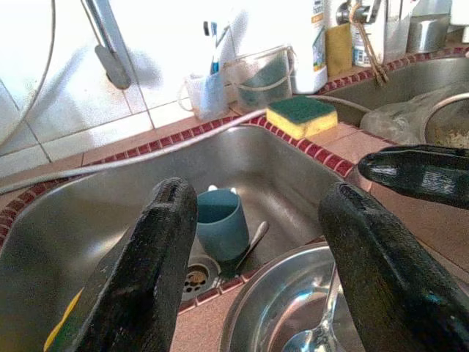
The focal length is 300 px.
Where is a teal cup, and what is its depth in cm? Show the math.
Pixel: (222, 226)
Edge pixels: (212, 190), (229, 260)
Size in pixels = sqrt((229 - 212)**2 + (260 - 190)**2) = 72 px
True size ~ 10.8 cm
Distance = focal length * true size / size in pixels = 300 * 10.8 / 72 = 45.0 cm
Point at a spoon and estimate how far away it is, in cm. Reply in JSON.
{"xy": [319, 339], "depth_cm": 17.5}
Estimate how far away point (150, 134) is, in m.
0.540
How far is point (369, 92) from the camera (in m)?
0.620
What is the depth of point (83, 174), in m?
0.461
